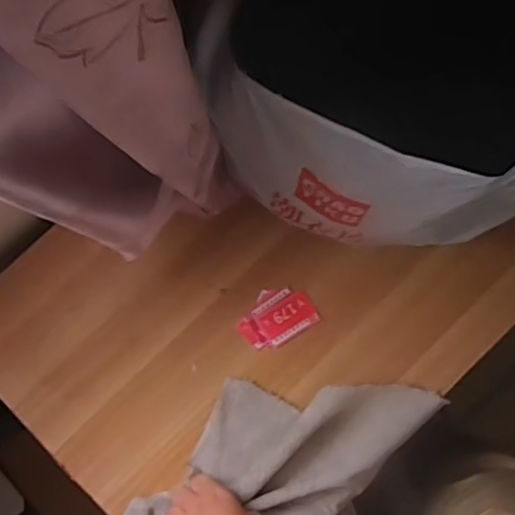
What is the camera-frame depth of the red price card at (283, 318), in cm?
75.2
